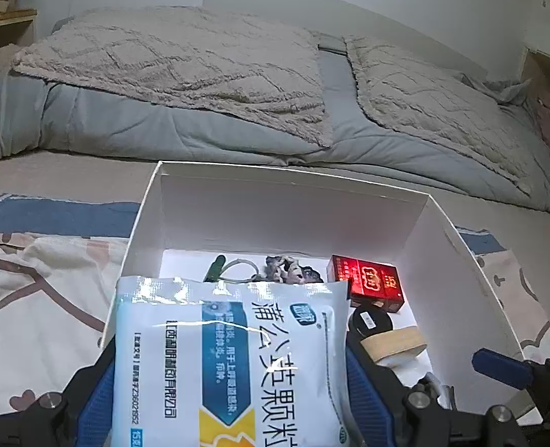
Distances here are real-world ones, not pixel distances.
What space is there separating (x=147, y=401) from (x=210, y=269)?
0.23 meters

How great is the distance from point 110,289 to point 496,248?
0.69 m

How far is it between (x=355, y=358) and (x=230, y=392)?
0.04 m

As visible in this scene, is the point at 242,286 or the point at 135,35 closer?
the point at 242,286

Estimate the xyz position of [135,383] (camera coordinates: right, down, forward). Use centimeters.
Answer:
(-4.2, 4.9, 8.0)

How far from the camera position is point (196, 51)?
59.4 centimetres

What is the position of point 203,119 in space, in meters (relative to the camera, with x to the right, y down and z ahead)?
(-0.132, -0.203, 0.571)

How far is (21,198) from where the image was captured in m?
0.36

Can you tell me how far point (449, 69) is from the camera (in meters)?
0.99

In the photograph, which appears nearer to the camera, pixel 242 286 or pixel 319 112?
pixel 242 286

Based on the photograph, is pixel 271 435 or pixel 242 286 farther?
pixel 242 286

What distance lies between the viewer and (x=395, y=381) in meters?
0.08

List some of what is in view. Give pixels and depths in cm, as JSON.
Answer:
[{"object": "white box", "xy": [285, 171], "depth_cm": 30.6}]

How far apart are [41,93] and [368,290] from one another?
638 millimetres

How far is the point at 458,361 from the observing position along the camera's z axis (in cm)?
25.9

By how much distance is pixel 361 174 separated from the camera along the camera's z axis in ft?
2.27

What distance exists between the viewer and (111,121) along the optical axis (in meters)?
0.50

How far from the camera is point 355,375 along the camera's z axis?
9.1cm
